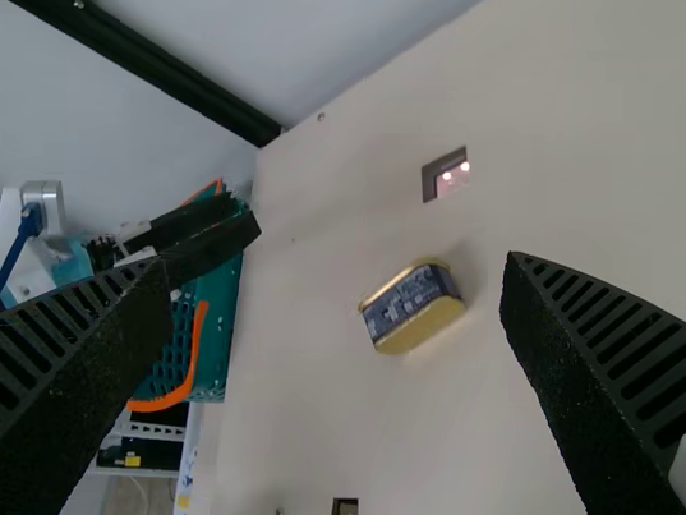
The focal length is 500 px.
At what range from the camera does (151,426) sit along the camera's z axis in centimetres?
132.5

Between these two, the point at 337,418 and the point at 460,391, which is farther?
the point at 337,418

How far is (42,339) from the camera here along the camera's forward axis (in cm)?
8.7

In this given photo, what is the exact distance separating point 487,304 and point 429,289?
60 millimetres

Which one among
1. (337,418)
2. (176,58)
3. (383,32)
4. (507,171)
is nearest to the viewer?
(507,171)

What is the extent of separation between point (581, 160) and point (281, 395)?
1.465 feet

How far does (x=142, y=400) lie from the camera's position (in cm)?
81.6

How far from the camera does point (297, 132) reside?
83.3 cm

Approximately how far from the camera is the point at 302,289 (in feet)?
2.258

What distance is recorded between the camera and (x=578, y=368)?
0.267 ft

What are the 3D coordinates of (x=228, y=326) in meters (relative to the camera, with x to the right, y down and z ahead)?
(-0.176, 0.107, 0.780)

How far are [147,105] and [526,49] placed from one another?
0.657 metres

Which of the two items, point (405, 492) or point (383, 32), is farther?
point (383, 32)

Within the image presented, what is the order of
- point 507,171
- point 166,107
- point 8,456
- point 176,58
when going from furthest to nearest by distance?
point 166,107 > point 176,58 > point 507,171 > point 8,456

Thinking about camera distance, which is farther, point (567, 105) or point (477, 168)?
point (477, 168)

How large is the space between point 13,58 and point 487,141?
2.464 feet

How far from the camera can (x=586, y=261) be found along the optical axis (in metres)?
0.415

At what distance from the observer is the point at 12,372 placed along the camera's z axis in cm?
8.0

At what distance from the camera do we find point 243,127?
0.869 m

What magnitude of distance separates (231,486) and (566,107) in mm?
606

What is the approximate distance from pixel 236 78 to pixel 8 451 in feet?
2.726

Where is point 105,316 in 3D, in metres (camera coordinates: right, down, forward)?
(-0.043, 0.011, 0.093)

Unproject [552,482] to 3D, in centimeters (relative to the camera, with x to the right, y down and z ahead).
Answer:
(16.4, 17.6, 37.6)
